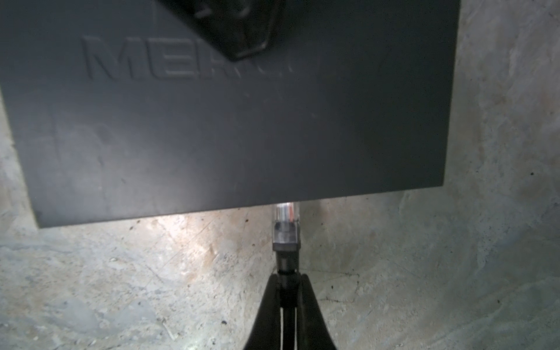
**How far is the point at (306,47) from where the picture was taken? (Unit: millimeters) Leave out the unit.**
71

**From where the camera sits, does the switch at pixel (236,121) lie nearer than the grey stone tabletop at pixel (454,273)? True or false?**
True.

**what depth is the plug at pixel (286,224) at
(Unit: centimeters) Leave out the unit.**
8.3

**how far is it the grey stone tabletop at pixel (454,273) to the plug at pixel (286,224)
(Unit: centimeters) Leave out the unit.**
13.2

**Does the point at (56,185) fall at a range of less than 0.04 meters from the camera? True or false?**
False.

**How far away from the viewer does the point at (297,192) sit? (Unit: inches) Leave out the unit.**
3.1

